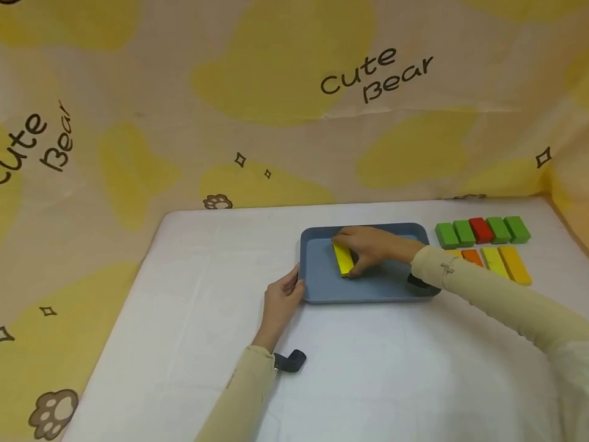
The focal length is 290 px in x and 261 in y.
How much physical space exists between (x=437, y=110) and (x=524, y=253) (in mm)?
377

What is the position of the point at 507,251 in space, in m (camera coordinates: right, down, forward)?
(0.441, 0.070, 0.569)

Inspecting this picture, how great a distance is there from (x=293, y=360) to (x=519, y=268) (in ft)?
1.572

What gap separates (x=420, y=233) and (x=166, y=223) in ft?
2.047

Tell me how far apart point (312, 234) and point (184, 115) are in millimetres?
362

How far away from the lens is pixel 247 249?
700 mm

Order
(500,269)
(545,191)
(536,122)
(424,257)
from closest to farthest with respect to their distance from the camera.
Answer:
(424,257)
(536,122)
(500,269)
(545,191)

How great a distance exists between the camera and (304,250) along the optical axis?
25.45 inches

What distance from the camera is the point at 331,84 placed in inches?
18.90

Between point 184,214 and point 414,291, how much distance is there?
0.602 m

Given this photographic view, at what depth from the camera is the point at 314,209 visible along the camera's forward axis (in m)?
0.740

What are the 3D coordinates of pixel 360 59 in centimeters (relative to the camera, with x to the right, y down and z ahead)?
(10.2, -27.7, 44.1)

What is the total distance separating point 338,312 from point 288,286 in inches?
4.58

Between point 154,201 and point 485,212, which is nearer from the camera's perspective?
point 485,212

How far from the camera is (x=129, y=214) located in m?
0.658

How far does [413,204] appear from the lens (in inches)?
27.24

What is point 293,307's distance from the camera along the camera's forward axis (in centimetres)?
53.6

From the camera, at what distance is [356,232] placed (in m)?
0.558

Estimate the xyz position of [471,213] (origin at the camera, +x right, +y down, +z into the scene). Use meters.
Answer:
(0.401, -0.018, 0.630)

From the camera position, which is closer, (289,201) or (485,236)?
(485,236)

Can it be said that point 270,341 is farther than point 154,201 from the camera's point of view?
No

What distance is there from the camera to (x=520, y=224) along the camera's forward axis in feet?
1.940

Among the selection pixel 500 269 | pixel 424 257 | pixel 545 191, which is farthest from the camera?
pixel 545 191
